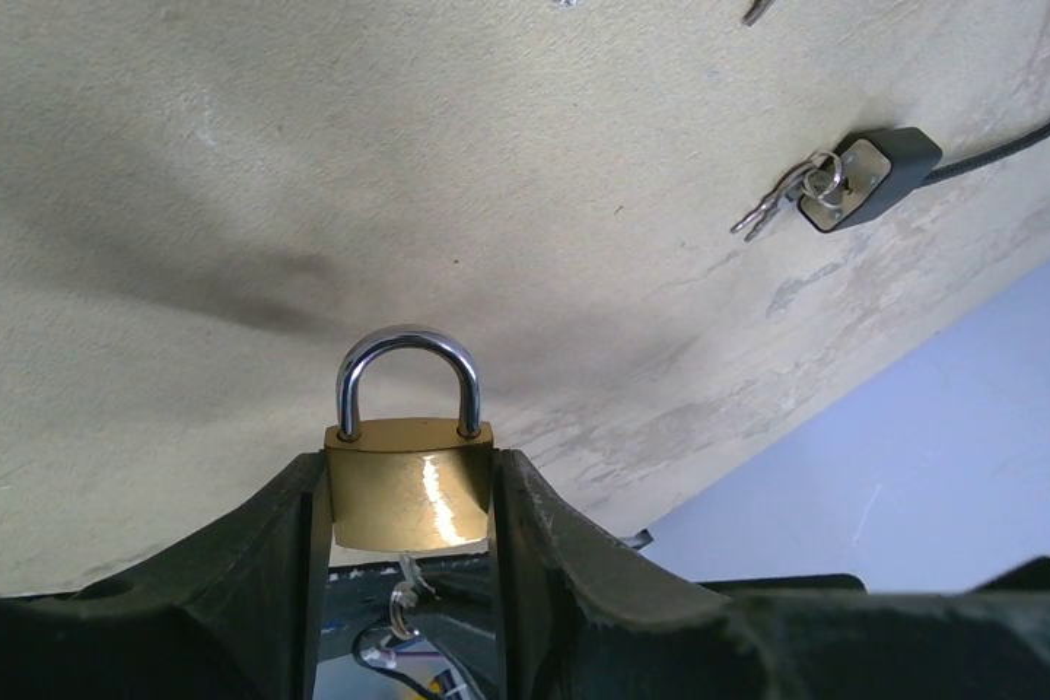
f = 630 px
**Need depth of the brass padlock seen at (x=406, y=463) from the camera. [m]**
The brass padlock seen at (x=406, y=463) sits about 0.135 m away.

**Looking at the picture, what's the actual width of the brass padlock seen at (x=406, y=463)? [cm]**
Just about 3.7 cm.

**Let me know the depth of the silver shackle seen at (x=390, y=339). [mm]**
I'd say 124 mm.

